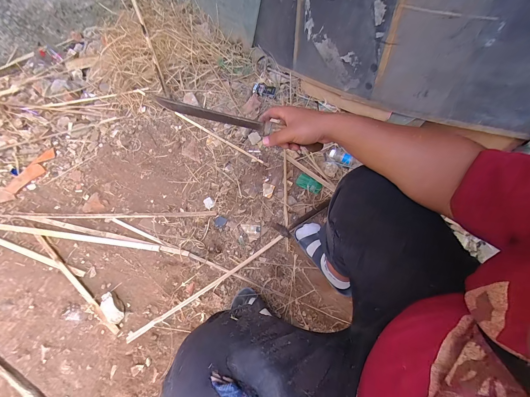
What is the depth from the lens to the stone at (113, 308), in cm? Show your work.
Edge pixels: (102, 295), (121, 321)
Actual span across the line of sight: about 10.1 cm
Span in pixels = sqrt((121 - 102)^2 + (321 - 295)^2) = 32 px
Focal length: about 230 px
Distance = focal length * actual span / span in pixels = 230 * 10.1 / 32 = 72.6 cm
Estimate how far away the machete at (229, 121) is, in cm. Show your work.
Edge pixels: (155, 96), (323, 145)
Actual span across the line of sight: about 34.1 cm
Span in pixels = sqrt((323 - 155)^2 + (145 - 96)^2) = 175 px
Distance = focal length * actual span / span in pixels = 230 * 34.1 / 175 = 44.8 cm
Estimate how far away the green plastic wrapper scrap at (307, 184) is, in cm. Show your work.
Edge pixels: (297, 177), (320, 190)
Actual span across the line of sight: about 10.5 cm
Span in pixels = sqrt((320 - 297)^2 + (190 - 177)^2) = 26 px
Distance = focal length * actual span / span in pixels = 230 * 10.5 / 26 = 92.9 cm
